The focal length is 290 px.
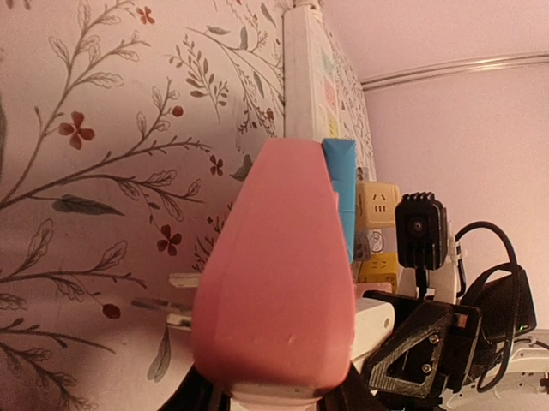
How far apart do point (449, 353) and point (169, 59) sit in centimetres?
25.3

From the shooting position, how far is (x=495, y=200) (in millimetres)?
584

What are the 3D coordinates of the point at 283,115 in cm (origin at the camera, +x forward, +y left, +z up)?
(25.0, -1.0, 7.6)

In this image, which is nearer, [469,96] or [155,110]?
[155,110]

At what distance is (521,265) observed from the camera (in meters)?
0.525

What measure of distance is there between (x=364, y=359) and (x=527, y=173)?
0.750m

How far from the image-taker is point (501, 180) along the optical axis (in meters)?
0.581

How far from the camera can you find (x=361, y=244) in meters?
0.389

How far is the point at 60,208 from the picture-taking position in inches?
3.23

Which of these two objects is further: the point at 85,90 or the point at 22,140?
the point at 85,90

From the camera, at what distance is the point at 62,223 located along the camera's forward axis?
8.2 cm

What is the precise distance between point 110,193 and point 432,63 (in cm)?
85.4

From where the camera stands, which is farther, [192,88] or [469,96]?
[469,96]

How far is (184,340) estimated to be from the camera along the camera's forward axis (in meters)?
0.123

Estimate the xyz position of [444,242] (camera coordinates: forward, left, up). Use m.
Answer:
(0.181, -0.122, -0.029)

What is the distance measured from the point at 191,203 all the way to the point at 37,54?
99mm

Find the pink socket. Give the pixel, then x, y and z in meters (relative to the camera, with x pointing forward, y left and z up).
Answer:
(274, 274), at (0.062, -0.001, -0.016)

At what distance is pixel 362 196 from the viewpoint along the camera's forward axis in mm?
336
